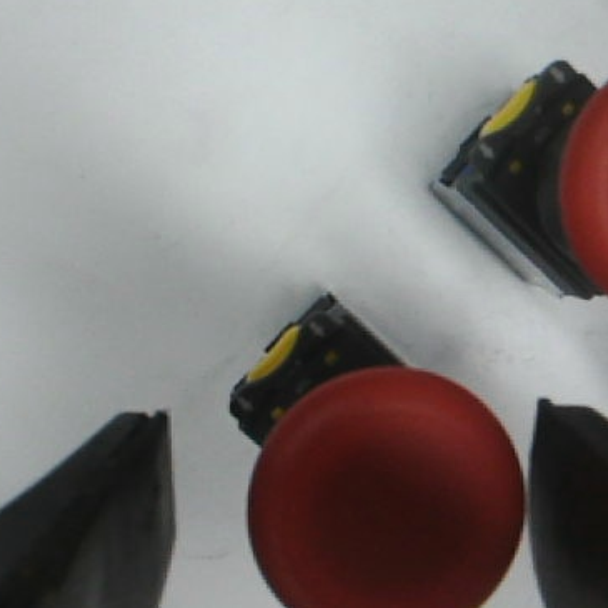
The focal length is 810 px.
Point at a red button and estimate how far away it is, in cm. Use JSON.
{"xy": [387, 498], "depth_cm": 10.9}
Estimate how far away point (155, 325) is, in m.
0.177
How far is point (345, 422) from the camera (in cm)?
10.7
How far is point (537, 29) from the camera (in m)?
0.182
